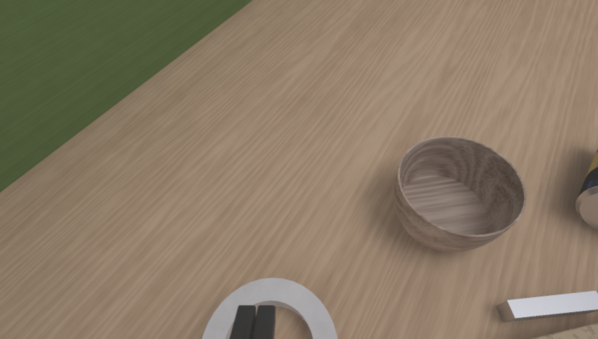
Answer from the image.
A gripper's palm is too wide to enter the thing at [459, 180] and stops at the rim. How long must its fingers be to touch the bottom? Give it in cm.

5.8 centimetres

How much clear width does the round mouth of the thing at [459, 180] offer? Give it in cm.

10.6 centimetres

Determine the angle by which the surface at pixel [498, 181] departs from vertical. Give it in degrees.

5 deg

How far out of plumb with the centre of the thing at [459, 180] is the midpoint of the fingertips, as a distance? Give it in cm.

20.4 centimetres

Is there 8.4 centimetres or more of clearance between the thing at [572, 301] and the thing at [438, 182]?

no

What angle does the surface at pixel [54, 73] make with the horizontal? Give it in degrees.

90 deg

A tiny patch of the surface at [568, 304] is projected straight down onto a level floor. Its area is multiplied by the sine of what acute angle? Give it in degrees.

90 deg

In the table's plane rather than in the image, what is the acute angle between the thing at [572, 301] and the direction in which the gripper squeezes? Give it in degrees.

5 deg

